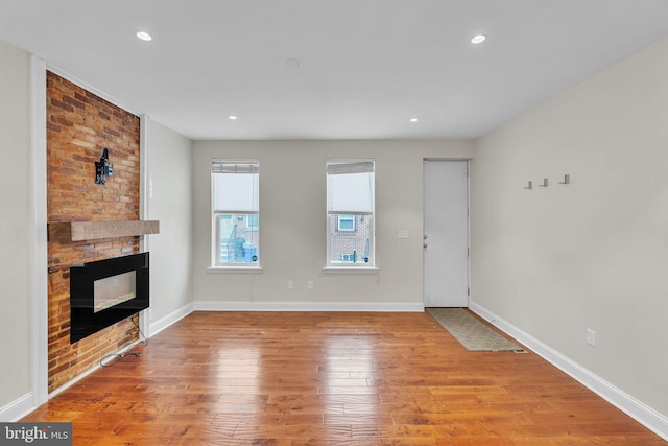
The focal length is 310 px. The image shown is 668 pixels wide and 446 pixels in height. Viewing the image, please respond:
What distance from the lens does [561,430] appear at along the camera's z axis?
2.06 meters

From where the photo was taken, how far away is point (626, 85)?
2275 mm

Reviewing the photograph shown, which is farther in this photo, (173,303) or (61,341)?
(173,303)

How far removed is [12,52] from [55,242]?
137cm

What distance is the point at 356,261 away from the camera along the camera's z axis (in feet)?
15.7

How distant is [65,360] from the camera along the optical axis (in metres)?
2.55

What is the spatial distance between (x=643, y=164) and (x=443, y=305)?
3.21 m

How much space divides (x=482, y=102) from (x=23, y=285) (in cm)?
422

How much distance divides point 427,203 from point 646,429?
330cm

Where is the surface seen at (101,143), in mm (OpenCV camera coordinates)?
(-2258, -771, 2980)

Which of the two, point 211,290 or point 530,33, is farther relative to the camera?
point 211,290

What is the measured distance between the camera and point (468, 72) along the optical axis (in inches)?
98.5

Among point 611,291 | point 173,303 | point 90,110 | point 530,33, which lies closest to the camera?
point 530,33

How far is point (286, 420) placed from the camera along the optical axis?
2148mm

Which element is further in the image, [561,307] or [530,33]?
[561,307]

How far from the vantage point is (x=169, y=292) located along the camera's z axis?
4082mm

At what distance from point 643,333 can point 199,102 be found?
4.20 meters

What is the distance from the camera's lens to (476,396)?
8.04ft

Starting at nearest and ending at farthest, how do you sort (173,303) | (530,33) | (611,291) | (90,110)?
(530,33) < (611,291) < (90,110) < (173,303)

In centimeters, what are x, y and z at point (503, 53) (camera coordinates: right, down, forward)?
(123, -123, 222)

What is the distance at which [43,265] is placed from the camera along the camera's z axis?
2297mm

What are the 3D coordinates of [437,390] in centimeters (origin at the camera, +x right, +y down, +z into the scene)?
(86, 138, 254)

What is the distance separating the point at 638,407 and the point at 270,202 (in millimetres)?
4335
